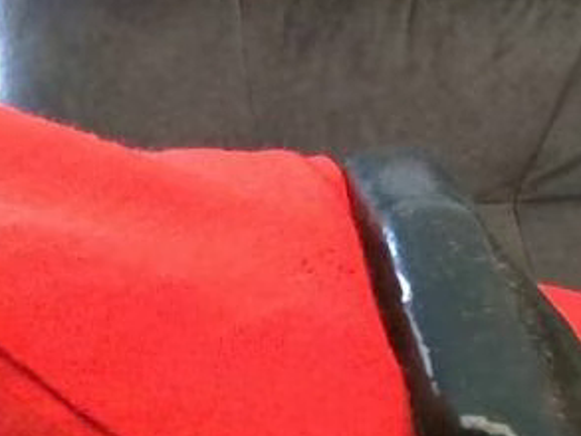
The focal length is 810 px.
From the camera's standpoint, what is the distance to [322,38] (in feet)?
2.40

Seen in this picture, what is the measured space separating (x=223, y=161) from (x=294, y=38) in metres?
0.68

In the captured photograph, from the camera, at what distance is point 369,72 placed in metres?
0.73

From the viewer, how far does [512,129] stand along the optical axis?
0.73m

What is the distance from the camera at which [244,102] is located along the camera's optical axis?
0.74m

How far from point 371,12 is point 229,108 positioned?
15.5cm

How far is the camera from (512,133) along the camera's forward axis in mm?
728

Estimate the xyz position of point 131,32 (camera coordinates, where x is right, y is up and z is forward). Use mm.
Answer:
(-152, 178, 750)

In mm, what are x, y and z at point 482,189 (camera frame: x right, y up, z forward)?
(172, 27, 739)

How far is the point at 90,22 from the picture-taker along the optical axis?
0.76 meters

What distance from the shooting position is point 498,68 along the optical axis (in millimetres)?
720

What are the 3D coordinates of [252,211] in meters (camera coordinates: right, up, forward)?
(-0.003, 0.001, 0.070)

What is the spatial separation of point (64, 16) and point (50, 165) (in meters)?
0.75

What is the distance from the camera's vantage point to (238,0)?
74.1cm

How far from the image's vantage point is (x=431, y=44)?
72.2 cm

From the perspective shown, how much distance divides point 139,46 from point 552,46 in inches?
14.67

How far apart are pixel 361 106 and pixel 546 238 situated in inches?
8.11
